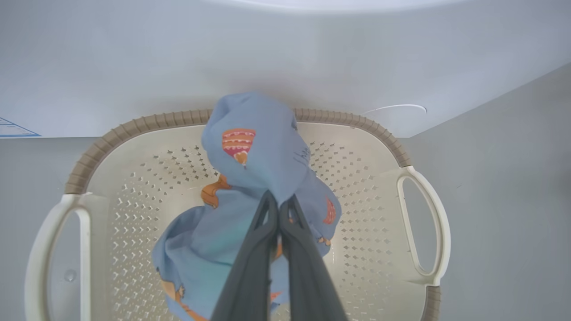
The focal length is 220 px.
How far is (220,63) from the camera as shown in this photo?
14.6 centimetres

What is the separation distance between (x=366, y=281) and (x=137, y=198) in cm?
26.4

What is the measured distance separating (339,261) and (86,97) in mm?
316

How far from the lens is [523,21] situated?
131mm

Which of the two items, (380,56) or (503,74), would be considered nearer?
(380,56)

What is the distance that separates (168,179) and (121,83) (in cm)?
12.9

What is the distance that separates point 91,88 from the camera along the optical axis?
0.506 feet

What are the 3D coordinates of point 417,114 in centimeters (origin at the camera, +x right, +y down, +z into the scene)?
(17.3, -5.1, 28.2)

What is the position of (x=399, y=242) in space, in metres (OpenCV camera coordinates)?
(0.116, 0.089, 0.219)

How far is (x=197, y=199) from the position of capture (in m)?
0.284

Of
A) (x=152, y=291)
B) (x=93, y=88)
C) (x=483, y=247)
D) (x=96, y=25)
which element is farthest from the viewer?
(x=483, y=247)

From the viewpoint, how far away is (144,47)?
0.410 ft

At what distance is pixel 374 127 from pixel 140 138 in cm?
20.3

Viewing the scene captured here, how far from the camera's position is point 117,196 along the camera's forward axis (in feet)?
0.621

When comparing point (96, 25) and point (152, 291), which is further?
point (152, 291)

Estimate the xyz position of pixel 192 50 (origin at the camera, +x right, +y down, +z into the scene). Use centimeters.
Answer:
(-5.5, -6.3, 13.2)

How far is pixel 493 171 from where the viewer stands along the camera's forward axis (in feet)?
1.509

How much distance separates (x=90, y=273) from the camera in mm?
152

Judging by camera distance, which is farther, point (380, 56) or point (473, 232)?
point (473, 232)

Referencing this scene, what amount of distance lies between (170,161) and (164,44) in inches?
5.13

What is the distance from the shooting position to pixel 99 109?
0.182 m

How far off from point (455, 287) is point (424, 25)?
0.439 m

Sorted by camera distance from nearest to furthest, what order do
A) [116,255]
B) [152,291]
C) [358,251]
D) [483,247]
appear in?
[116,255], [152,291], [358,251], [483,247]
